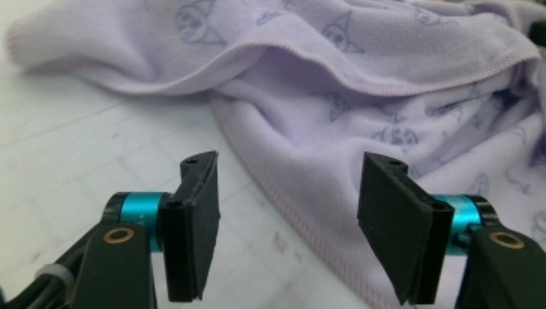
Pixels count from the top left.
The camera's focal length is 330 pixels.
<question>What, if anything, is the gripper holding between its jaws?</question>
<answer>Nothing; the jaws are open and empty.</answer>
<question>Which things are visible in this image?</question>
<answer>A patterned lavender cloth, a pale surface, and the two black jaws of a gripper with some dark cables are visible.</answer>
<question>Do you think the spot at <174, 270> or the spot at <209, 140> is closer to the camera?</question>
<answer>The spot at <174, 270></answer>
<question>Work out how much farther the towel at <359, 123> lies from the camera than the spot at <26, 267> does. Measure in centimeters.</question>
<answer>6.2 centimeters</answer>
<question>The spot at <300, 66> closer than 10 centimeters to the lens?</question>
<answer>No</answer>
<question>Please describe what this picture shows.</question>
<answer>A black gripper with two open jaws and bright blue-green parts is positioned above a pale surface, on which a light lavender cloth printed with small animal-like drawings lies loosely spread.</answer>
